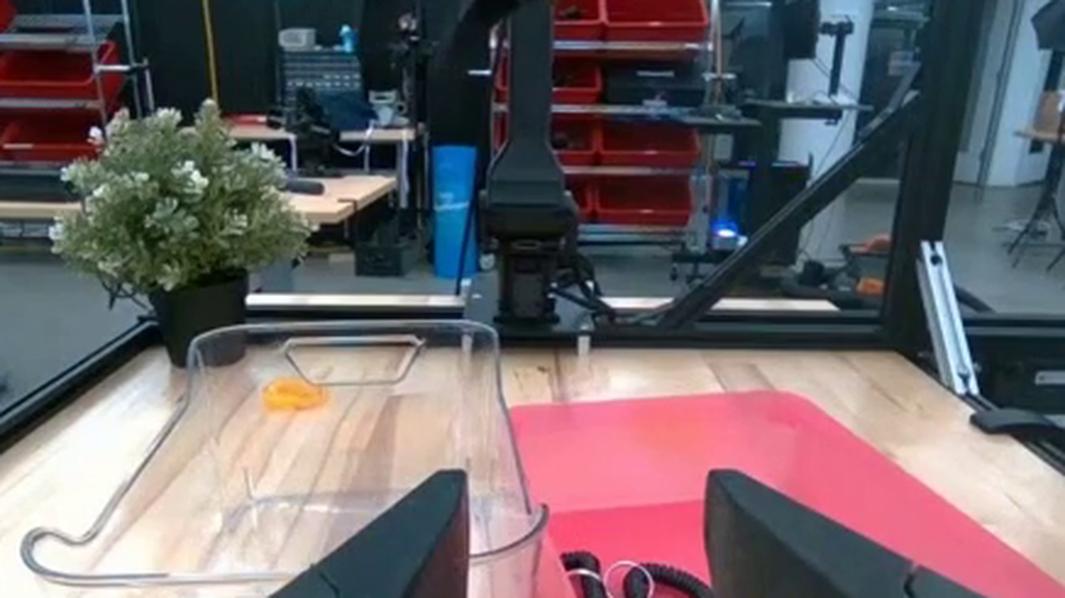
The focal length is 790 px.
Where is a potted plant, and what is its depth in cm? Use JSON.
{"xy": [184, 220], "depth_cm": 62.7}
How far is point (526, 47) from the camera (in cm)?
68.2
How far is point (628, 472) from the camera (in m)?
0.477
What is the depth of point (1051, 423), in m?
0.643
